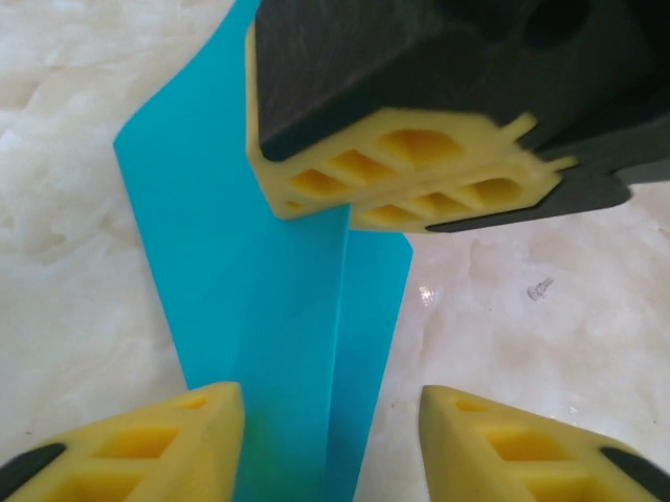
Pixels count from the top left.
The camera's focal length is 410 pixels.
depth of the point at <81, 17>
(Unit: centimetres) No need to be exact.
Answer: 21 centimetres, roughly.
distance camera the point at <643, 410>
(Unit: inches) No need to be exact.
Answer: It's about 6 inches away.
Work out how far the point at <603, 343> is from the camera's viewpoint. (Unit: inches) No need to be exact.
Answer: Maybe 6 inches.
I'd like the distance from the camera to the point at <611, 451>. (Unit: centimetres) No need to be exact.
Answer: Estimated at 6 centimetres.
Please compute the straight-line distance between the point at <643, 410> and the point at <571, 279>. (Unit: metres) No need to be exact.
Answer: Looks like 0.05 metres.
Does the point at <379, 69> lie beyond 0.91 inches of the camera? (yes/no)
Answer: Yes
